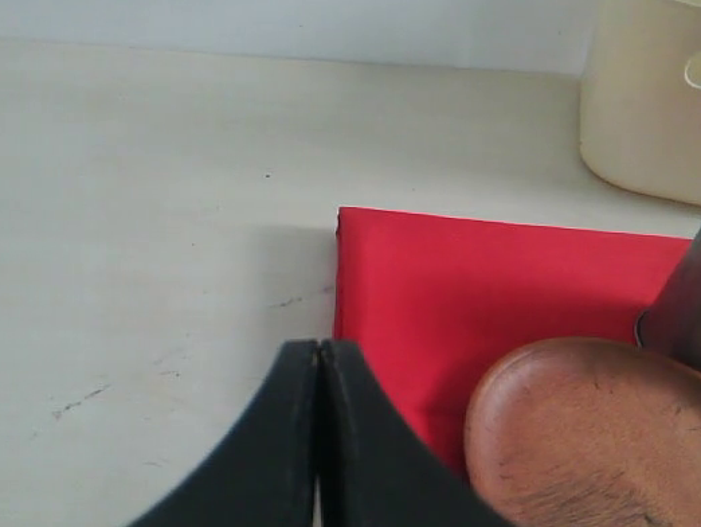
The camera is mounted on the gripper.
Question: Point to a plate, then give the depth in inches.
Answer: (x=603, y=459), 12 inches

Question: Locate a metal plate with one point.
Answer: I'd need a view that shows the metal plate, and this one doesn't.

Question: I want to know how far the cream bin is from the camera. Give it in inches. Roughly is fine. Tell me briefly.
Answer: Looks like 17 inches.

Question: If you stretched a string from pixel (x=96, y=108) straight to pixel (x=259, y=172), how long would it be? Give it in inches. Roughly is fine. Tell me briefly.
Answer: Estimated: 7 inches.

